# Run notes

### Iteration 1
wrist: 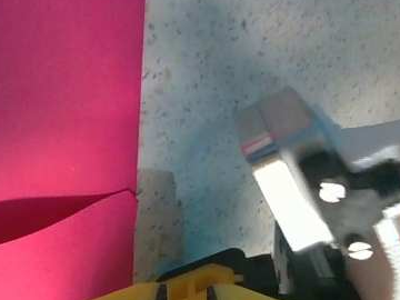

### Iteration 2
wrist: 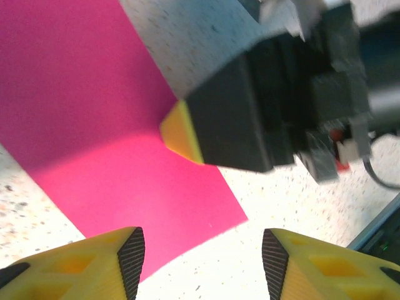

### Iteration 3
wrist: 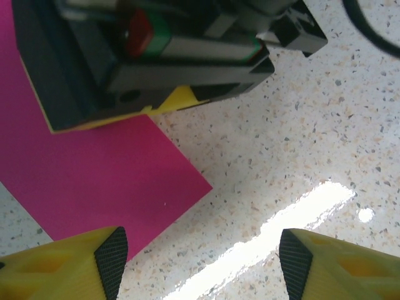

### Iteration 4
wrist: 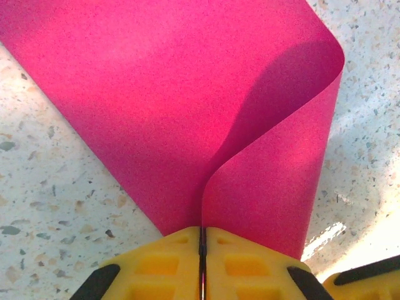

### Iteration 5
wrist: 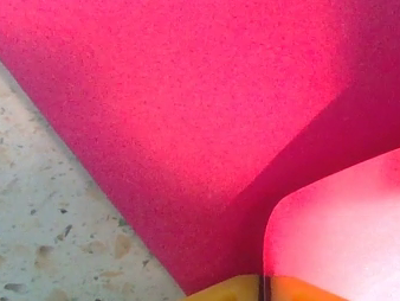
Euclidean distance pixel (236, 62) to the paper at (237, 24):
7 millimeters.
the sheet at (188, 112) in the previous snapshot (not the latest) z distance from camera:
86 millimeters.
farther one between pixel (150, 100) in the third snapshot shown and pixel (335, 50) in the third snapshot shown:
Pixel (335, 50) in the third snapshot shown.
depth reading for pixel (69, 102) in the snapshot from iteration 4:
74 millimeters.
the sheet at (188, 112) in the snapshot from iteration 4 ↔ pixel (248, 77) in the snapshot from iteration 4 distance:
27 millimeters.
